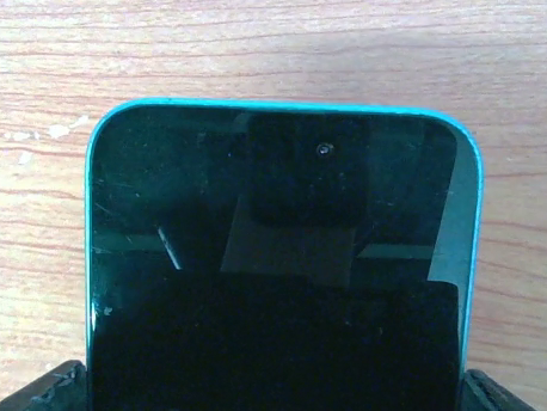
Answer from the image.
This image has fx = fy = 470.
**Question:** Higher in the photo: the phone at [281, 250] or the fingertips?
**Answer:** the phone at [281, 250]

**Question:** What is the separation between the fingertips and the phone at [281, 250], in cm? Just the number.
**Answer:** 3.0

